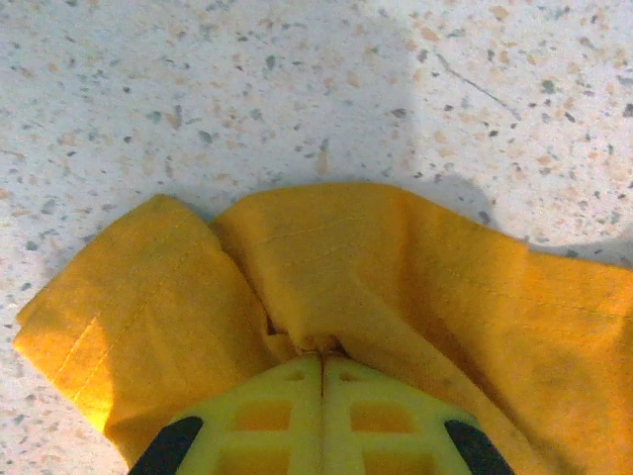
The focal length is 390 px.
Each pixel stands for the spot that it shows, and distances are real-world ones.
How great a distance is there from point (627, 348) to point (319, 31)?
0.115 meters

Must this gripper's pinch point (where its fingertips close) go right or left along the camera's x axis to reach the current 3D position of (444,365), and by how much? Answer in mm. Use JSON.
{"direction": "right", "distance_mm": 29}

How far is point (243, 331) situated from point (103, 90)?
0.240ft

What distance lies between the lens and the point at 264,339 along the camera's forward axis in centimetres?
10.0

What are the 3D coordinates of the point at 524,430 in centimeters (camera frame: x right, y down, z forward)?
(5.4, 5.1, 9.9)

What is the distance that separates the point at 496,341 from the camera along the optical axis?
0.324 feet

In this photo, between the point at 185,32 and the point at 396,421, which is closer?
the point at 396,421

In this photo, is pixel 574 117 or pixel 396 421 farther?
pixel 574 117

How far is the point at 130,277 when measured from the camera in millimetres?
98

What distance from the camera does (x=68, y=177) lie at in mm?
102

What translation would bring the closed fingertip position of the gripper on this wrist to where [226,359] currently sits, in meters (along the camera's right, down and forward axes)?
(-0.024, -0.003, 0.003)

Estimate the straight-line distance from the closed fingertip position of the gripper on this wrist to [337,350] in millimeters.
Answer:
8

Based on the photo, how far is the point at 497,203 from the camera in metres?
0.101

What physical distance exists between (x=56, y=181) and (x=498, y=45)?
122 millimetres

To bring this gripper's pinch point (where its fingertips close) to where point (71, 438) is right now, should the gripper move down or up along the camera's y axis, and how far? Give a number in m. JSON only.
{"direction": "down", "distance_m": 0.022}

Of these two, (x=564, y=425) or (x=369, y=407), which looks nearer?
(x=369, y=407)

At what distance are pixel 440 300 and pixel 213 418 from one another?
63 mm

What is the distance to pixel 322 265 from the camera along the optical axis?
95 mm

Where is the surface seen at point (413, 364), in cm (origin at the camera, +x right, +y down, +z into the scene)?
(2.2, 2.9, 8.8)

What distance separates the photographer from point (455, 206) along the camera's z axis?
0.101 meters

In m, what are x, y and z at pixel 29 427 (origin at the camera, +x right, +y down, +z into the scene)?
(-0.080, 0.053, 0.106)

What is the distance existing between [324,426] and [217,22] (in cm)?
9.8

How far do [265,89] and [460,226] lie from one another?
2.44 inches

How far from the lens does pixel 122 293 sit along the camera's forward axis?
0.320 ft

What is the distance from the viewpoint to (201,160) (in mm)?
101
